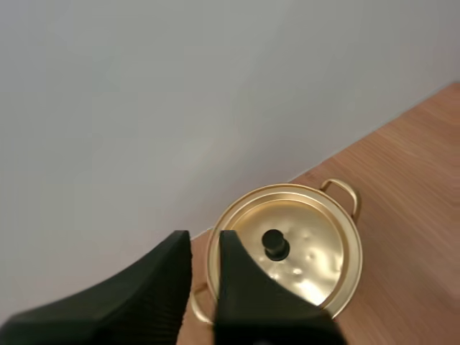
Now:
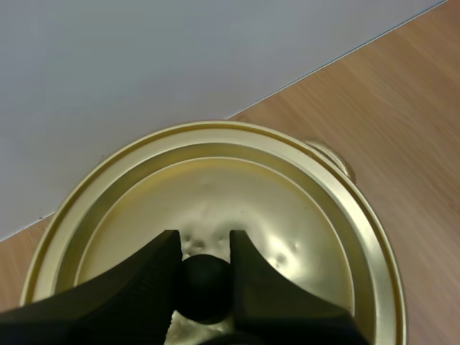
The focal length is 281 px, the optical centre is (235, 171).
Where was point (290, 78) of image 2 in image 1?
[338, 146]
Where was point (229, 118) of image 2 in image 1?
[297, 177]
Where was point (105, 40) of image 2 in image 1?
[234, 137]
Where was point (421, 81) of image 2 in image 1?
[441, 137]
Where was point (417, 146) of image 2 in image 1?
[440, 182]
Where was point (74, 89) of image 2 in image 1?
[219, 160]
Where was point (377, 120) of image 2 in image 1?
[406, 167]
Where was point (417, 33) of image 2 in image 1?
[436, 105]
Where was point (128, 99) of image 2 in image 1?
[241, 164]
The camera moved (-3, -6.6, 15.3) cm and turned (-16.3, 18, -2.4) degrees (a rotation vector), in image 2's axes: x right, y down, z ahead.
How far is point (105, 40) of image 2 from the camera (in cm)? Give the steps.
In image 1: (234, 137)
Lens distortion: small
Corrected for the turn = (234, 137) rotated by (16.3, -18, 2.4) degrees = (142, 43)
Parallax in x = 142 - 105 = 37 px
Pixels from centre = 142 - 235 = -93 px
Depth = (focal length * move right - pixels from centre * move ahead) / parallax = (281 * (-3) - (-93) * 15.3) / 37 = (-843 - (-1422.9)) / 37 = 579.9 / 37 = 15.7 cm
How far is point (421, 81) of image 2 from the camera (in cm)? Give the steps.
In image 1: (441, 137)
Lens distortion: small
Corrected for the turn = (441, 137) rotated by (16.3, -18, 2.4) degrees = (339, 69)
Parallax in x = 339 - 421 = -82 px
Pixels from centre = 339 - 235 = 104 px
Depth = (focal length * move right - pixels from centre * move ahead) / parallax = (281 * (-3) - 104 * 15.3) / (-82) = (-843 - 1591.2) / (-82) = -2434.2 / (-82) = 29.7 cm
